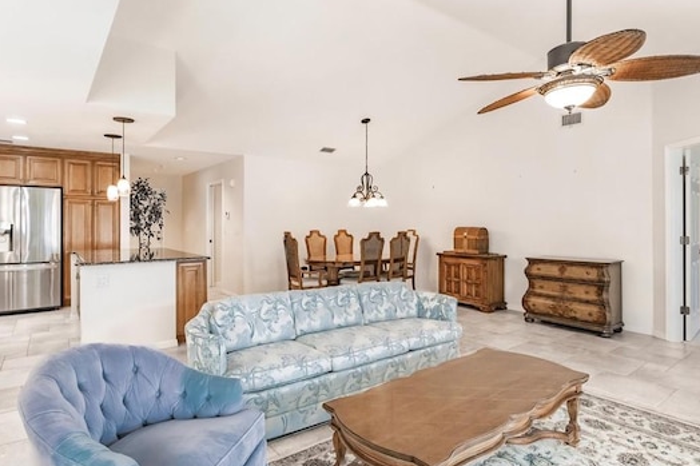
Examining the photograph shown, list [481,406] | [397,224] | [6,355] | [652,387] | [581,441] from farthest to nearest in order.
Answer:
[397,224] > [6,355] > [652,387] > [581,441] > [481,406]

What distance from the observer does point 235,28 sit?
3.99 metres

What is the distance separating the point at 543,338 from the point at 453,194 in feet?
9.94

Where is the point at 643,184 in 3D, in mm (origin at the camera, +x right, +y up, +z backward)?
(3405, 561, -4808)

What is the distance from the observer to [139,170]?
8.49 meters

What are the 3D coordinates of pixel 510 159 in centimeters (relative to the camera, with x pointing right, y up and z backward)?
(242, 110, -620)

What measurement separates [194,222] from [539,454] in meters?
8.25

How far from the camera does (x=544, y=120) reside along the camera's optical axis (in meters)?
5.77

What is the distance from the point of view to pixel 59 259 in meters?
5.99

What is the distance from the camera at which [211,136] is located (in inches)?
242

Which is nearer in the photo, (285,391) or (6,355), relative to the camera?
(285,391)

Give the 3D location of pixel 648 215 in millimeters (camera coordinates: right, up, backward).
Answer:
(3442, 202, -4778)

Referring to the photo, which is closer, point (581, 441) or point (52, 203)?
point (581, 441)

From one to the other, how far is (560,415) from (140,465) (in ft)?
8.34

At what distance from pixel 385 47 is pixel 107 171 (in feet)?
15.3

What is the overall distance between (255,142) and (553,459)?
18.7 ft

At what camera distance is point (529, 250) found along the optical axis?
6023 millimetres

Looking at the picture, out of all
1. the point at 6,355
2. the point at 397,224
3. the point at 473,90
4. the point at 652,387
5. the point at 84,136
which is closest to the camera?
the point at 652,387

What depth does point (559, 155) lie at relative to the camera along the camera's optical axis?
5635mm

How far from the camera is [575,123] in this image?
5.43 m

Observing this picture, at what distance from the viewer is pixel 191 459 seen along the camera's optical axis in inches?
57.7

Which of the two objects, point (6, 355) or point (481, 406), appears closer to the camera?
point (481, 406)

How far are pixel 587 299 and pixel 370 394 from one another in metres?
3.82
